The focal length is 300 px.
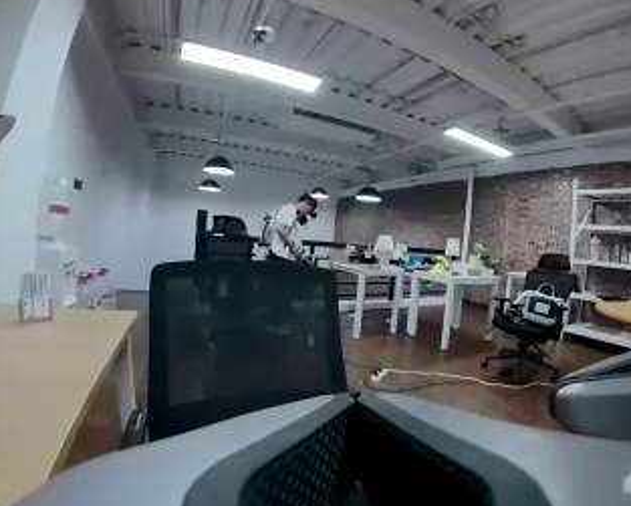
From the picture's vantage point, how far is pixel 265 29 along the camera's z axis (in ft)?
6.185

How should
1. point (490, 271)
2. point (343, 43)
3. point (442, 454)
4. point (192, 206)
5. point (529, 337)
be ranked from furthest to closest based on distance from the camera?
point (192, 206)
point (490, 271)
point (343, 43)
point (529, 337)
point (442, 454)

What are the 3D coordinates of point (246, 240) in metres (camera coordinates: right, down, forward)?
(-0.542, -0.096, 2.397)

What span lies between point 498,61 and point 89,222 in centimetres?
447.9

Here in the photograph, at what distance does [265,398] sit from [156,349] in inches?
11.44

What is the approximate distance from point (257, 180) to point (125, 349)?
184.60 inches

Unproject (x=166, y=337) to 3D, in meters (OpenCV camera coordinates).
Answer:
(-0.357, 0.200, 0.687)

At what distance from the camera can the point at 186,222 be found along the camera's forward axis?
5.077 meters

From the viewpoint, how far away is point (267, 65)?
2.283 meters

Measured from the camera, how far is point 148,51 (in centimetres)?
289.4

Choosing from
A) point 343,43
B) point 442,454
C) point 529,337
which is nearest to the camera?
point 442,454

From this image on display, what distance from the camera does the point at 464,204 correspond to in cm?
515.0

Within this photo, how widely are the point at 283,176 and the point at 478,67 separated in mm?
3754

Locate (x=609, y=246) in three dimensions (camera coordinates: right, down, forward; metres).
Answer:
(3.502, -0.072, 2.694)

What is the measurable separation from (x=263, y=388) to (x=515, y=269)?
4837 millimetres

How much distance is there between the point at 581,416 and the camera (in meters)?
0.095

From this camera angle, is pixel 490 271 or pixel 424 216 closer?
pixel 490 271

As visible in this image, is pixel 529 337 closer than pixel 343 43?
Yes

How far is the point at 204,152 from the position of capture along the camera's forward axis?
507.8 cm

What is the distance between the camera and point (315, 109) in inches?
149.53

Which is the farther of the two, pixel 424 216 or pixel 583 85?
pixel 424 216

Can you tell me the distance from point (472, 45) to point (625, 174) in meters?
2.858

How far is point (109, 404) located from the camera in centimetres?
160.1
